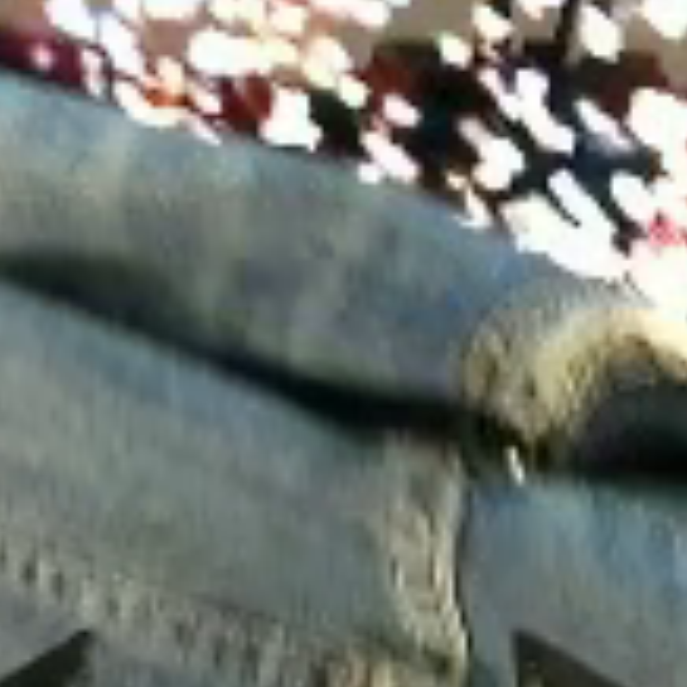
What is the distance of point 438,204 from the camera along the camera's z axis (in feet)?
0.942

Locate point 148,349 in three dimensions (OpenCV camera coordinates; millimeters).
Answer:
(-41, 1, 302)

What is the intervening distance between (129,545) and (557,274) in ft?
0.352

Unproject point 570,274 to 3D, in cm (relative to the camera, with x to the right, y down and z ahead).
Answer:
(4.4, -1.3, 28.9)

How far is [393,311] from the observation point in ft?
0.961

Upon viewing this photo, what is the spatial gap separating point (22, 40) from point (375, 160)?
0.072 metres

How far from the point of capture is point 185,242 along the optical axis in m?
0.290

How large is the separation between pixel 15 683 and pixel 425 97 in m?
0.167

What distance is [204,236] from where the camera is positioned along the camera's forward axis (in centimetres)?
28.9

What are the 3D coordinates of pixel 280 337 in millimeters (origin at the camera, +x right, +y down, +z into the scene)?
(-13, -1, 296)

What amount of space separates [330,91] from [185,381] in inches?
2.62

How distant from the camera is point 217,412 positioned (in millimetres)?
303

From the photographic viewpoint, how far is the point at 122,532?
30.9 centimetres

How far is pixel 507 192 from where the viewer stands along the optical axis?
0.286 m

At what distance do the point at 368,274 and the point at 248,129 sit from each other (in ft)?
0.121

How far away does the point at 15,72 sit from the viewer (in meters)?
0.286

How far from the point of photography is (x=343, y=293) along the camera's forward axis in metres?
0.292
